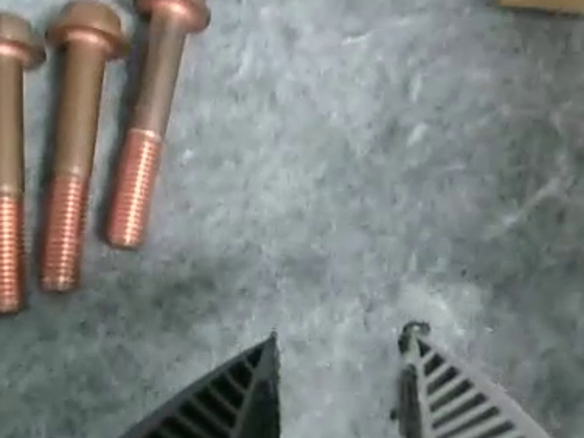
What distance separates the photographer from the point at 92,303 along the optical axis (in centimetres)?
17.0

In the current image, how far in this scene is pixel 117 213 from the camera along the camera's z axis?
0.174 meters

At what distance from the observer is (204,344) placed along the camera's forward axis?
170 millimetres

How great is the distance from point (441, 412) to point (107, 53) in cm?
12.9

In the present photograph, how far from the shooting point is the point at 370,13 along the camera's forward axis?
8.14 inches

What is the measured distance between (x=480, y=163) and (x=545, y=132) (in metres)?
0.023

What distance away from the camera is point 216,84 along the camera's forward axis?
0.193 metres

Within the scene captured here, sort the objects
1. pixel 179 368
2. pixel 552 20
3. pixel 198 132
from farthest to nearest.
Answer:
pixel 552 20 → pixel 198 132 → pixel 179 368

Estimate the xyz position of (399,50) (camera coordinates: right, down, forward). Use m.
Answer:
(0.031, -0.048, 0.204)

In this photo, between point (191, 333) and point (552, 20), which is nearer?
point (191, 333)

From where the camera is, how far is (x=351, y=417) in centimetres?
16.7

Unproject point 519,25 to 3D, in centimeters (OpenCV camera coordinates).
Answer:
(6.8, -5.8, 21.1)

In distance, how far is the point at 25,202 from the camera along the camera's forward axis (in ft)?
0.580

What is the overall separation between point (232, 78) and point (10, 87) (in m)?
0.056

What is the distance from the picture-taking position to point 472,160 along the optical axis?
0.635 ft

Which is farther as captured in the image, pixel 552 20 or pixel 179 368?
pixel 552 20

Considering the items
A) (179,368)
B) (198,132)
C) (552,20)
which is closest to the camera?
(179,368)

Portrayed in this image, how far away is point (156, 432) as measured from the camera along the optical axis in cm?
10.2

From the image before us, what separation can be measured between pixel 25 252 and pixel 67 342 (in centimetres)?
2.5

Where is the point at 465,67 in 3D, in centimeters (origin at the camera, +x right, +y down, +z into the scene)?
(5.0, -4.4, 20.4)

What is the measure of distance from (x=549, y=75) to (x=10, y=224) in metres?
0.153

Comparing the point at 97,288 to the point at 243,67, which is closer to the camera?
the point at 97,288

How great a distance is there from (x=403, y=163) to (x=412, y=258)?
0.027m
